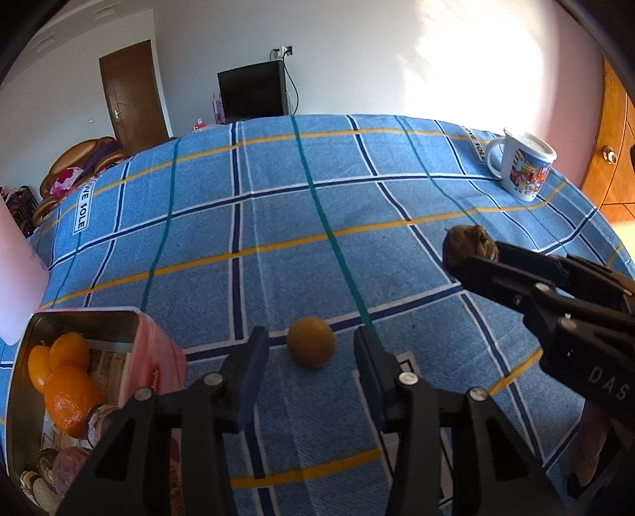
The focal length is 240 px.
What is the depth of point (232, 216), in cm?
22.2
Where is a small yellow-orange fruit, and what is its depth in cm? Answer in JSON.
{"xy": [310, 346], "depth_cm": 11.7}
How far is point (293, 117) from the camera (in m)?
0.27
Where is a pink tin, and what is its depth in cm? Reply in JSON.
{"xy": [159, 349], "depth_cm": 10.0}
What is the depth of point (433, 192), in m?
0.25
